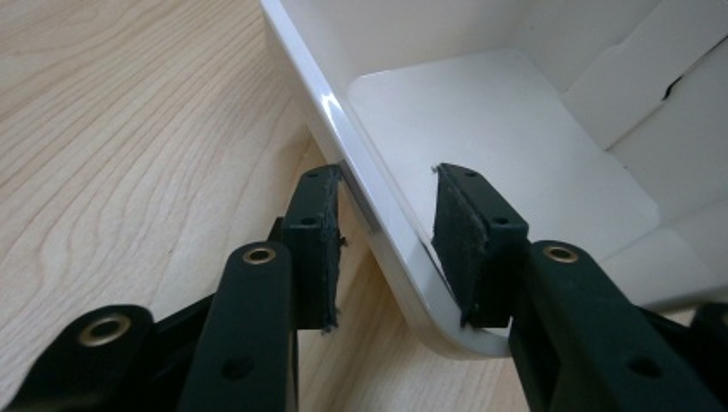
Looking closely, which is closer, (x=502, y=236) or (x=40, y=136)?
(x=502, y=236)

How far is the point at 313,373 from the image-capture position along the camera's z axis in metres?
0.125

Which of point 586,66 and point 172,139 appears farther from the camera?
point 586,66

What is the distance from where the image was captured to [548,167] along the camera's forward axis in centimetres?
19.4

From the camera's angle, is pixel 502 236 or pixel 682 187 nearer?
pixel 502 236

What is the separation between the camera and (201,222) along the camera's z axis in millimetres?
142

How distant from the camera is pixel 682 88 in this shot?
17.1 centimetres

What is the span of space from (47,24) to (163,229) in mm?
121

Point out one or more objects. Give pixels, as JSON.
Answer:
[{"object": "white wall", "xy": [361, 184]}]

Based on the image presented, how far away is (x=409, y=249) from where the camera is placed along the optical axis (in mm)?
91

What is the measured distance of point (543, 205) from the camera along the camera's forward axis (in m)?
0.183

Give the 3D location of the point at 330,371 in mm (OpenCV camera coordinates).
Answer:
(-12, 57, 127)

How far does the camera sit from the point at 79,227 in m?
0.130

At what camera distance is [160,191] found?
14.4cm

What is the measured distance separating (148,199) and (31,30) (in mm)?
105

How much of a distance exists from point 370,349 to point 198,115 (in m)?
0.123

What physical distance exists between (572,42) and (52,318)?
0.869 feet

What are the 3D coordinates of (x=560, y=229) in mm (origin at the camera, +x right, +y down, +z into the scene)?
(94, 11, 179)
